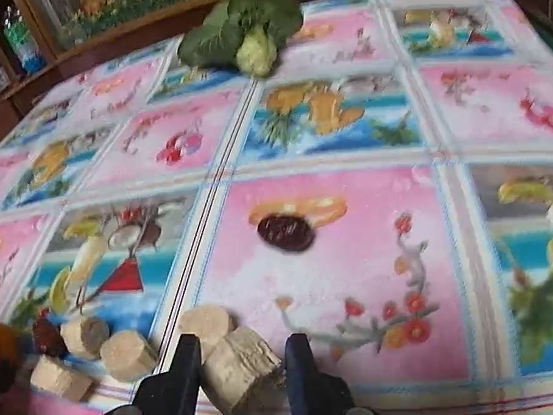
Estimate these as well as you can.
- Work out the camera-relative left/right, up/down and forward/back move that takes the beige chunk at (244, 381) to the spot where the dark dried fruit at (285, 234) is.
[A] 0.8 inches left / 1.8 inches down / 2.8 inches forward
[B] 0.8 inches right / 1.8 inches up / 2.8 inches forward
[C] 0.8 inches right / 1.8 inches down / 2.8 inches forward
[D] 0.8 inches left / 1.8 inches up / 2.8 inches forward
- B
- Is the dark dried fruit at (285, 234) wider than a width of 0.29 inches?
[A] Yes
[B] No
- A
